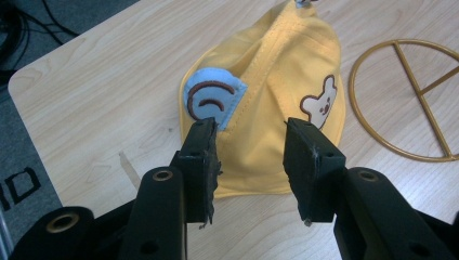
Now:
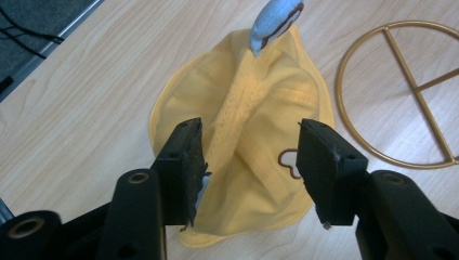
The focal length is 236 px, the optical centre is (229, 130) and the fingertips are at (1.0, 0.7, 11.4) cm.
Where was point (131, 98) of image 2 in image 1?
[167, 64]
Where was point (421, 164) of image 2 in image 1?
[423, 156]
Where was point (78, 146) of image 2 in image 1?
[110, 96]
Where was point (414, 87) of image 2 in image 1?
[418, 91]
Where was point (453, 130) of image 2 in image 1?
[451, 132]
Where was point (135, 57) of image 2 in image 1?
[178, 34]
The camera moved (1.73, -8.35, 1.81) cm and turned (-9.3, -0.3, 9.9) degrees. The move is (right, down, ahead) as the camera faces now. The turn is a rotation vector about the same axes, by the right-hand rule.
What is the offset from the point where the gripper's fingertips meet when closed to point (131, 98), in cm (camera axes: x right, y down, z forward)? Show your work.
In image 1: (167, 64)
Lens distortion: small
Without the rotation = (167, 64) rotated by (9.3, 0.3, -9.9) degrees = (150, 33)
Shift in y = 33 - 98 = -65 px
Pixels from centre = 33 - 130 = -97 px
Depth = (focal length * move down - pixels from centre * move ahead) / shift = (236 * (-8.35) - (-97) * 1.81) / (-65) = (-1970.6 - (-175.57)) / (-65) = -1795.03 / (-65) = 27.6 cm
Right of the camera = (x - centre x) * depth / focal length = (131 - 229) * 27.6 / 236 = -11.5 cm
Down from the camera = (y - centre y) * depth / focal length = (98 - 130) * 27.6 / 236 = -3.7 cm
Offset = (right, down, depth) - fingertips = (-11.5, -3.7, 27.6) - (1.0, 0.7, 11.4) = (-12.5, -4.4, 16.2) cm
If I closed now, would that point be between the fingertips? no
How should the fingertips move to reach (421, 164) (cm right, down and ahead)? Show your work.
In image 1: (423, 156)
Lens distortion: small
Without the rotation = (423, 156) rotated by (9.3, 0.3, -9.9) degrees = (425, 84)
Shift in y = 84 - 164 = -80 px
Pixels from centre = 84 - 130 = -46 px
Depth = (focal length * move down - pixels from centre * move ahead) / shift = (236 * (-8.35) - (-46) * 1.81) / (-80) = (-1970.6 - (-83.26)) / (-80) = -1887.34 / (-80) = 23.6 cm
Right of the camera ≈ 19.5 cm
Down from the camera ≈ 3.4 cm
Offset = (right, down, depth) - fingertips = (19.5, 3.4, 23.6) - (1.0, 0.7, 11.4) = (18.5, 2.7, 12.2) cm
If I closed now, would that point be between the fingertips? no
